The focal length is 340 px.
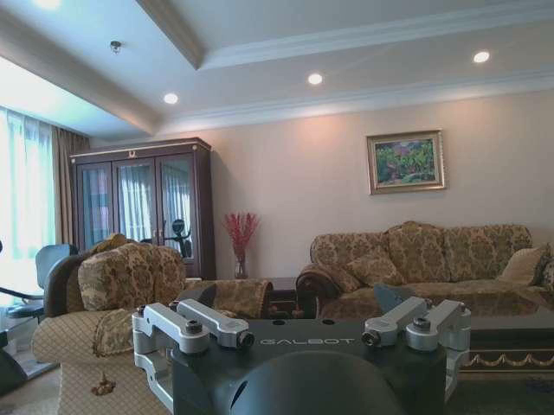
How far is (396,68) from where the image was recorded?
326.2 centimetres

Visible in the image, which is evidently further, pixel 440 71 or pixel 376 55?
pixel 440 71

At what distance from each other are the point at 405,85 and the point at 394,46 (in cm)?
91.3

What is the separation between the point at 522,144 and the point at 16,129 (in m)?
5.175

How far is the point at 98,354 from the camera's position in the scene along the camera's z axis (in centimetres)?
147.2

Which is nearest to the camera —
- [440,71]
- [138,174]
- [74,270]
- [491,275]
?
[74,270]

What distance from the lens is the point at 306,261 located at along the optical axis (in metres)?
3.769

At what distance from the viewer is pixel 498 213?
348.8 centimetres

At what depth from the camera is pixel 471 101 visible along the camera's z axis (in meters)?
3.597

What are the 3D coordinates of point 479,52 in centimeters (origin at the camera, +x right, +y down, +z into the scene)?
(181.0, -144.1, 304.1)

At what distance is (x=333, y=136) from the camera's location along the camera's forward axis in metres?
3.813

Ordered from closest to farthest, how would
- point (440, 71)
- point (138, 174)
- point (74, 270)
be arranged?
point (74, 270) → point (440, 71) → point (138, 174)

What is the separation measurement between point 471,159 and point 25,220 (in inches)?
183.16

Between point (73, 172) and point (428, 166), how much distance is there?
3924 millimetres

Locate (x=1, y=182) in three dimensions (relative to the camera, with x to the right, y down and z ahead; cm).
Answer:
(-264.6, -28.2, 322.8)

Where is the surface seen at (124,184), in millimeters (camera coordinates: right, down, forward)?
(-1693, -305, 3730)

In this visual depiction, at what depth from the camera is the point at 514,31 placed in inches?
107.76

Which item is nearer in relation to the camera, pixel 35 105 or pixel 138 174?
pixel 35 105

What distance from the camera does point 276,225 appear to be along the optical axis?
385.4cm

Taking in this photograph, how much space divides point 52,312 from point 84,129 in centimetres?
289.6

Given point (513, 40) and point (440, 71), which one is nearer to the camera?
point (513, 40)

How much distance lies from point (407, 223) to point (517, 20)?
1900 millimetres

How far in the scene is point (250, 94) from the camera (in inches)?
144.54
